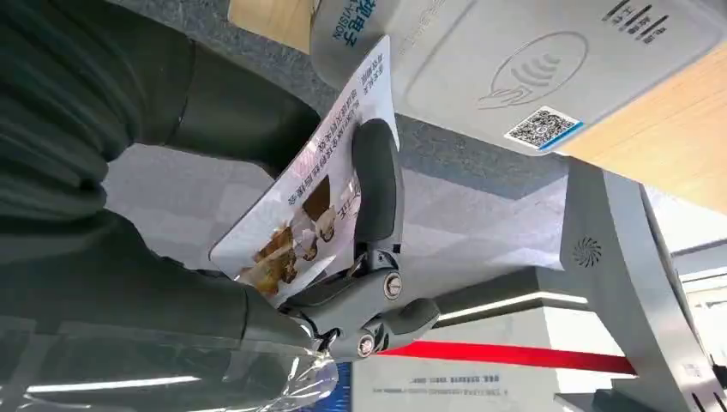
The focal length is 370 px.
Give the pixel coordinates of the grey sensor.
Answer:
[514, 60]

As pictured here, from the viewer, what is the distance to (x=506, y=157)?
4.951 ft

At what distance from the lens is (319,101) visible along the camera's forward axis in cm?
129.8

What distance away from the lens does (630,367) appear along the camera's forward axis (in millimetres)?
976

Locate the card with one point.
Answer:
(313, 184)
